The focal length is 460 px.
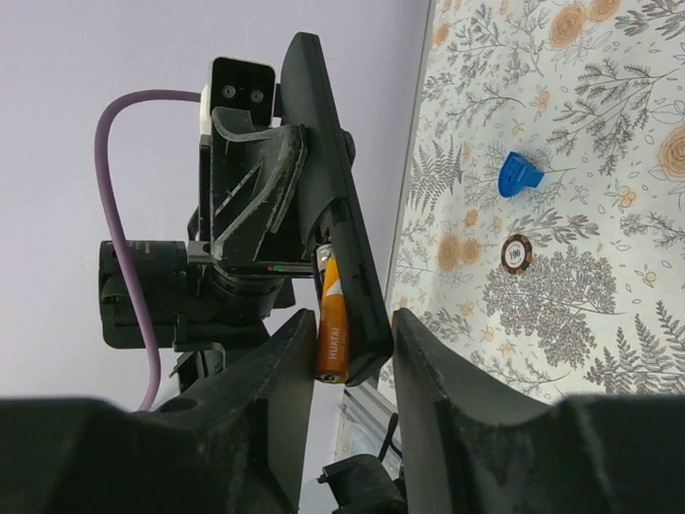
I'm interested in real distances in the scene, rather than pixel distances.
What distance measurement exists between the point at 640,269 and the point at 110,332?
380mm

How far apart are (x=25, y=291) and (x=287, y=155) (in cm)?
56.7

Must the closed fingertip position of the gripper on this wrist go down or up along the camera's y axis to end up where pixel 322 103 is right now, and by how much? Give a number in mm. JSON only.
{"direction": "up", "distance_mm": 81}

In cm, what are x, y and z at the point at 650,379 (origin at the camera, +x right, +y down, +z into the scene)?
(22.5, 9.0, 32.8)

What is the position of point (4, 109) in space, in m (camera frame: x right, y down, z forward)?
(-0.399, -0.174, 0.555)

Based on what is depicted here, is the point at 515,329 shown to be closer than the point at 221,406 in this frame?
No

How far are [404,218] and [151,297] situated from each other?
43.6cm

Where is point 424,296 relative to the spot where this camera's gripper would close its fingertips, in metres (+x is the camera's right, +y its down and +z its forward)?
(0.104, 0.031, 0.456)

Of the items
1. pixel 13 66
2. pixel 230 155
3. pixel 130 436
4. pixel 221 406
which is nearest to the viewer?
pixel 130 436

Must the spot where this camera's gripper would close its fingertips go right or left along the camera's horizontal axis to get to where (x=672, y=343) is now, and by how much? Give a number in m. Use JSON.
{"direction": "right", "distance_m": 0.229}

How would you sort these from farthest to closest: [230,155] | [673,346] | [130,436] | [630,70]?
[630,70], [673,346], [230,155], [130,436]

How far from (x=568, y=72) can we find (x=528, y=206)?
12.7cm

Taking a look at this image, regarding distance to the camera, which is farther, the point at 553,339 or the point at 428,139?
the point at 428,139

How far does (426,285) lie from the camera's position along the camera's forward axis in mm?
601

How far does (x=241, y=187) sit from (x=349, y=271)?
0.096 metres

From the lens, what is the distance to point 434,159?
2.013 feet

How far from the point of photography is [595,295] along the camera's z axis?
375 mm

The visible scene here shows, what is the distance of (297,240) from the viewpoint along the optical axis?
0.786ft

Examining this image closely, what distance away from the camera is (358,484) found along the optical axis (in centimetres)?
44.6

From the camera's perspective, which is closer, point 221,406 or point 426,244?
point 221,406

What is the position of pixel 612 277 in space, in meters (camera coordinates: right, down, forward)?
(0.217, 0.017, 0.362)

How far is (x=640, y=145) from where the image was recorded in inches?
13.84

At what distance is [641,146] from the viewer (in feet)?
1.149

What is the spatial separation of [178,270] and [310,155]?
0.164 metres

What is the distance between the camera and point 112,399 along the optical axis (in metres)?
0.650

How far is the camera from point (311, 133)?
181mm

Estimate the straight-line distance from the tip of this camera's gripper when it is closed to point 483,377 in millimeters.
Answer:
64
